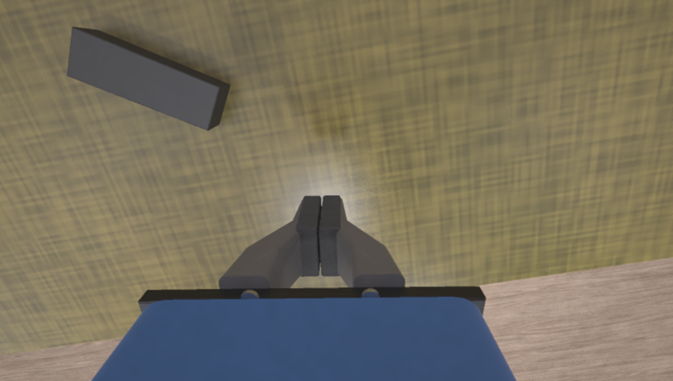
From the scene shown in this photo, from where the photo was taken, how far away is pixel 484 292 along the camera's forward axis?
1.290m

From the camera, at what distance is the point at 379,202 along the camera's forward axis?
0.226 m

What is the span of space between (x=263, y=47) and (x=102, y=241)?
0.593 feet

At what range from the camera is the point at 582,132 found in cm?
20.9

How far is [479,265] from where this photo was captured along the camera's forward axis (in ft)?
0.804

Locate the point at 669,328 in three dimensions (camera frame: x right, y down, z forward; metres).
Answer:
(1.384, 0.572, 1.361)

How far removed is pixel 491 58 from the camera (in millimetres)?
192

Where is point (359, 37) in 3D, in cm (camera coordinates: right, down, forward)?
(1.3, -8.8, 18.8)

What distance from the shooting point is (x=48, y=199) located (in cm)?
22.4

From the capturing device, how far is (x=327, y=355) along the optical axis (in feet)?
0.234

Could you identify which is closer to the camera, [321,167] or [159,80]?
[159,80]

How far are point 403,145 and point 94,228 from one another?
0.732 ft

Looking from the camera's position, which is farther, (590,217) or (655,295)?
(655,295)

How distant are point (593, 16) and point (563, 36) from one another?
0.057 ft

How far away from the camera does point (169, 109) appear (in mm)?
182

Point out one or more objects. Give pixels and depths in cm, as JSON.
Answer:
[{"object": "block", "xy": [146, 78], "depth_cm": 17.6}]

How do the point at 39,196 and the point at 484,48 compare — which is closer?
the point at 484,48

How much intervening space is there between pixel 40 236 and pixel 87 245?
0.032 meters
